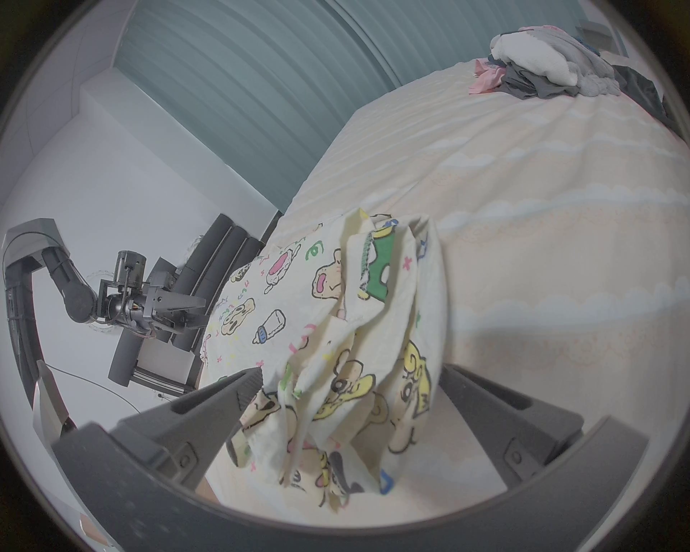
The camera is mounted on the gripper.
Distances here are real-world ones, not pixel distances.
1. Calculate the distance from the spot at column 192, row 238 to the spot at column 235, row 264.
47 cm
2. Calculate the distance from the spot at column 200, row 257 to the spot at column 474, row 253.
179 cm
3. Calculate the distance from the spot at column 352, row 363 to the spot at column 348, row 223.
9 cm
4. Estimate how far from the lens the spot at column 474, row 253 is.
10 cm
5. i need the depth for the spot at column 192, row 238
135 cm
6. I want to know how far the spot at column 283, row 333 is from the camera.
13 cm
